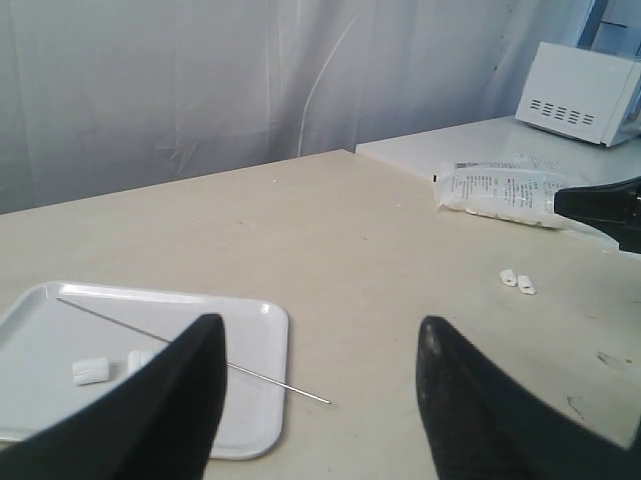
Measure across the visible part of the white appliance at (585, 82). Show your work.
Actual size ~ 25.0 cm
Edge pixels: (574, 139), (592, 51)
Apparent size = sqrt((592 - 574)**2 + (139 - 51)**2) = 90 px
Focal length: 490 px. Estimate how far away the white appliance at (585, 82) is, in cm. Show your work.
Depth = focal length * actual size / apparent size = 490 * 25.0 / 90 = 136.1 cm
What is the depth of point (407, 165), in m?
1.04
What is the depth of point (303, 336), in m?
0.50
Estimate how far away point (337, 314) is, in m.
0.55
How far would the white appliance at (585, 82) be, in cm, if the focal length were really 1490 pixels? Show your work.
Depth = focal length * actual size / apparent size = 1490 * 25.0 / 90 = 413.9 cm
